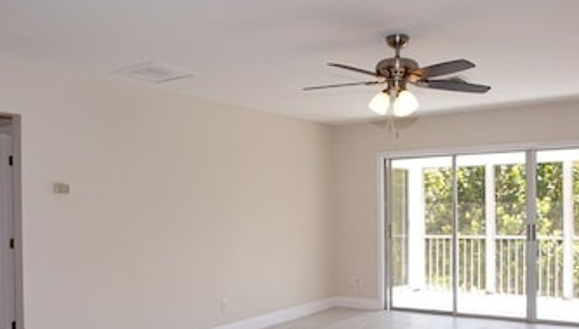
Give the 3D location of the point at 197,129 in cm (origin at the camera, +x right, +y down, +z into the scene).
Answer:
(-94, -35, 622)

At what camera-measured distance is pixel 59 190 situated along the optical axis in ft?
16.2

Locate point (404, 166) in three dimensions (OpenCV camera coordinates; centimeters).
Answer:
(155, 3, 803)

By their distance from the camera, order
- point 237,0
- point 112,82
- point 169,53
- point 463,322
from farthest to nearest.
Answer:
point 463,322, point 112,82, point 169,53, point 237,0

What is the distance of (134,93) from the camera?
18.3 feet

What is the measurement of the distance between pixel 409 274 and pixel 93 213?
4459 mm

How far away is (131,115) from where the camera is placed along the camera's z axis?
554cm

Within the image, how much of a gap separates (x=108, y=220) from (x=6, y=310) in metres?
1.47

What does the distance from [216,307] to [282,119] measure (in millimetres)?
2454

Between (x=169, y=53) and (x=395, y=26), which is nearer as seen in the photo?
(x=395, y=26)

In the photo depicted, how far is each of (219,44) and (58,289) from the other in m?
2.41

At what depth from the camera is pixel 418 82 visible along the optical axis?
3959 millimetres

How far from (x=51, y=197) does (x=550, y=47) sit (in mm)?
3997

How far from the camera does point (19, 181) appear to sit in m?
4.69

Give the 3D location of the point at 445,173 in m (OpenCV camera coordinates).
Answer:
(2.02, 0.12, 7.68)

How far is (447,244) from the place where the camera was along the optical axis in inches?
302

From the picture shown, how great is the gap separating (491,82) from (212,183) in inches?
117

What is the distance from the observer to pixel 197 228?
244 inches

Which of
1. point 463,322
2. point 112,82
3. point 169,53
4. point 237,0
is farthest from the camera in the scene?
point 463,322

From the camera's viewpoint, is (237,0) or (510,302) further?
(510,302)

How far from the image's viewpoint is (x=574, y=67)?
496cm

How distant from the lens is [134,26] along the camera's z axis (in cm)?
382

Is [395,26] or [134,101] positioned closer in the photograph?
[395,26]
